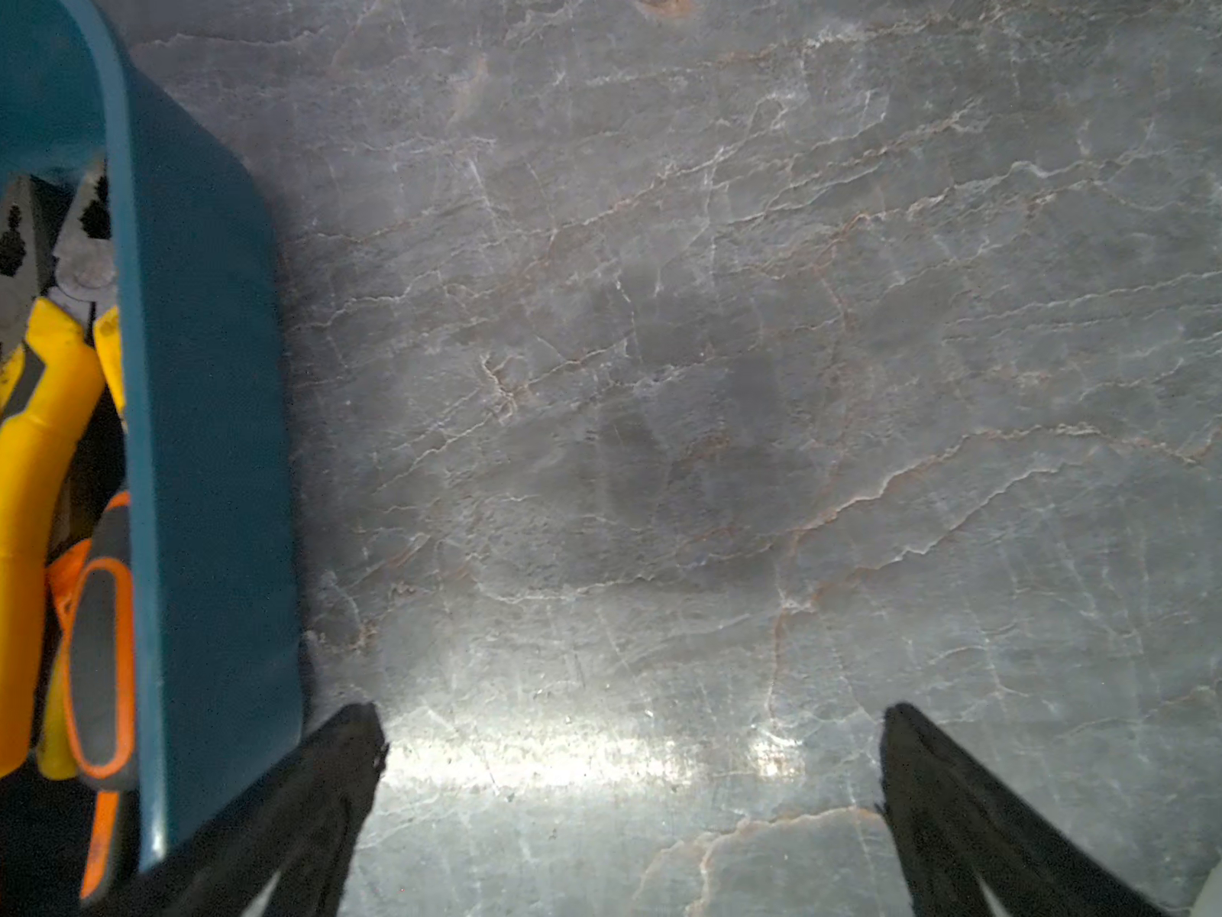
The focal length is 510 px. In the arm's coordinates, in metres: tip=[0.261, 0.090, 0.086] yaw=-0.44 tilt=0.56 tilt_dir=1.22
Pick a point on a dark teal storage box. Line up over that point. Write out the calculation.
Dark teal storage box: pixel (15, 84)
Going straight down, the gripper lands at: (638, 632)
Gap right in the image: about -0.192 m
Gap up in the image: about 0.157 m
Image right, in the arm's axes = (cos(yaw), sin(yaw)) = (cos(-0.44), sin(-0.44)) = (0.905, -0.426)
Image up, in the arm's axes = (-sin(yaw), cos(yaw)) = (0.426, 0.905)
Move = gap right * image right + gap up * image up = -0.192 * (0.905, -0.426) + 0.157 * (0.426, 0.905) = (-0.107, 0.224) m
Goal = tip + move = (0.261, 0.090) + (-0.107, 0.224) = (0.154, 0.314) m
Distance to move = sqrt((-0.107)^2 + 0.224^2) = 0.248 m
Lined up to begin with (within 0.02 m)? 0.248 >= 0.02, so no
